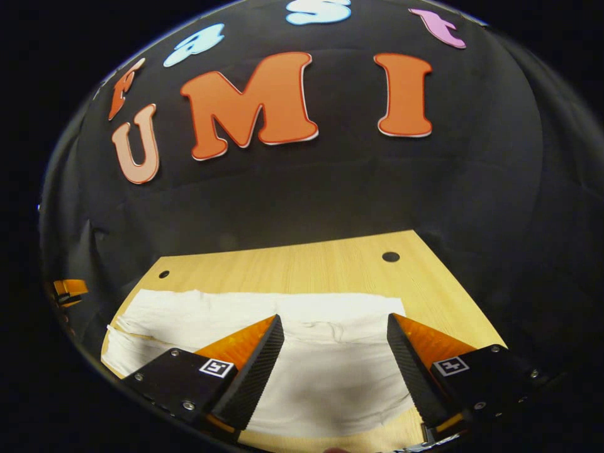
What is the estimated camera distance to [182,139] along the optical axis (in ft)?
1.441

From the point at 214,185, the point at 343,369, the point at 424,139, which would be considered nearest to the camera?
the point at 343,369

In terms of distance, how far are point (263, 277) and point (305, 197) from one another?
0.938 ft

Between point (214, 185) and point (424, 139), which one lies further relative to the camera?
point (214, 185)

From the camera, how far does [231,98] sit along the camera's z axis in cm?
37.5

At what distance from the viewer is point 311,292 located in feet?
1.589

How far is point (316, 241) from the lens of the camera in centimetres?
68.5

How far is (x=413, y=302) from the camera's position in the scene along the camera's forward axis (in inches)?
15.25

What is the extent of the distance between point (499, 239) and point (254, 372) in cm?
91.5

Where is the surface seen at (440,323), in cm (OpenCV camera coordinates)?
(29.0, 23.9, 31.0)

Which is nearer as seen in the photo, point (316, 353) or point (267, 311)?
point (316, 353)

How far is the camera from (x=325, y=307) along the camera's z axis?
0.420 meters

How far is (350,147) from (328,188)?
5.50 inches

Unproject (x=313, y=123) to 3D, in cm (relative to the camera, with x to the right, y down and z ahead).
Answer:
(1.8, -27.6, 42.0)

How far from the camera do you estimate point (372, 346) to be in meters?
0.300

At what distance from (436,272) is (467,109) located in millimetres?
563

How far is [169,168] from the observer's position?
0.491m

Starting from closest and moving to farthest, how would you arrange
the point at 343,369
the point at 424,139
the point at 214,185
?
the point at 343,369 → the point at 424,139 → the point at 214,185

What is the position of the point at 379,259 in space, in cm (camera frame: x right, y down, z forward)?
(23.5, 11.5, 57.2)

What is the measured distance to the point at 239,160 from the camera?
486mm

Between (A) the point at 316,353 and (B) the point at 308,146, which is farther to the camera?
(B) the point at 308,146

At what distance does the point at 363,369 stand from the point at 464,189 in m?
0.645

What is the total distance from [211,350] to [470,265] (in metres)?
0.900
